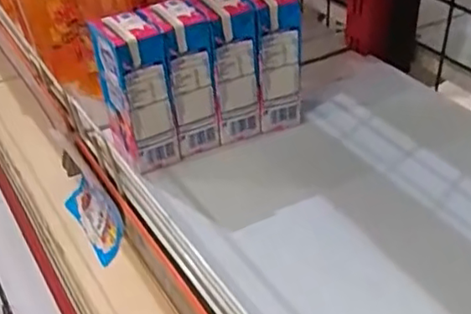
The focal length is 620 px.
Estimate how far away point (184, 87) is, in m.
0.48
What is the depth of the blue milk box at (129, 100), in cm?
48.6
